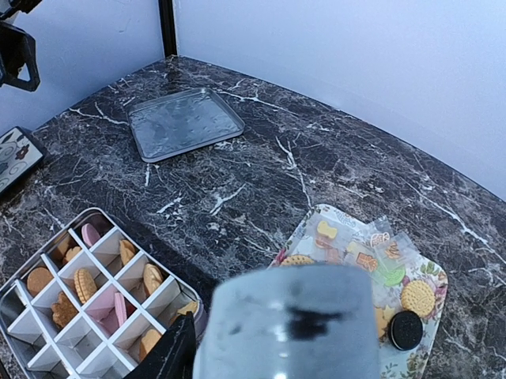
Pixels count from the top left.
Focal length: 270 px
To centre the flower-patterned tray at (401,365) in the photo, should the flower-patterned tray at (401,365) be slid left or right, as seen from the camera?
left

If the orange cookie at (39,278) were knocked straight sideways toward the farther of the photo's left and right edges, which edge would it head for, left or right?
right

